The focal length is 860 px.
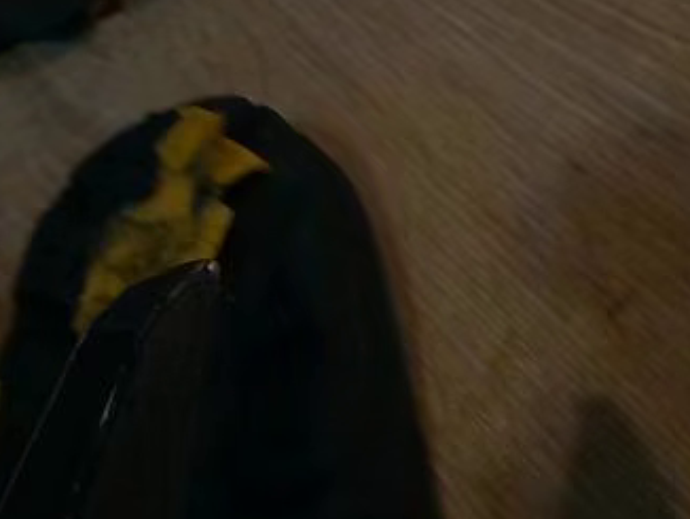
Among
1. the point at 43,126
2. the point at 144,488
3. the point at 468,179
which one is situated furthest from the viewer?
the point at 43,126

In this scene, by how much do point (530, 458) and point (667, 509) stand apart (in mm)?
24

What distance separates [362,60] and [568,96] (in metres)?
0.062

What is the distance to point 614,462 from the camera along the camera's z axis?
140 millimetres

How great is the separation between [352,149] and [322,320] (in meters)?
0.057

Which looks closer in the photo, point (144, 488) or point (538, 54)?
point (144, 488)

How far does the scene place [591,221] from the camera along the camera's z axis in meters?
0.163

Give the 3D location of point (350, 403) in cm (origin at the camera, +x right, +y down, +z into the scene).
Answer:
(0.1, 2.5, 15.7)

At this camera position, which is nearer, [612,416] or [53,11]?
[612,416]

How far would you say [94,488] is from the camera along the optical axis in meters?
0.072

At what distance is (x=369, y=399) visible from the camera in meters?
0.159

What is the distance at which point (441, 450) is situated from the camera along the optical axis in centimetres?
15.9

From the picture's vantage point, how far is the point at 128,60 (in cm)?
27.6

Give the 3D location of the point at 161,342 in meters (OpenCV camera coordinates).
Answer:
(-0.019, 0.008, 0.092)

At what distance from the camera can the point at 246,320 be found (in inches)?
6.62

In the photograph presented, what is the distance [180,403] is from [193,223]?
74 millimetres

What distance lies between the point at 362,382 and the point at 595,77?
8.0cm

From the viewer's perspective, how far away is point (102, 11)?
0.299 m

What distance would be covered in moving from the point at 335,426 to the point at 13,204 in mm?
155

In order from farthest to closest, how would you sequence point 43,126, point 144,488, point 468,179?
point 43,126 > point 468,179 > point 144,488

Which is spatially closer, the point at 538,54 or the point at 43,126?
the point at 538,54

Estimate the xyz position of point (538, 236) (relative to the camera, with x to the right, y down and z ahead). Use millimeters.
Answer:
(38, -5, 168)

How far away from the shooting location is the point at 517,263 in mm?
168
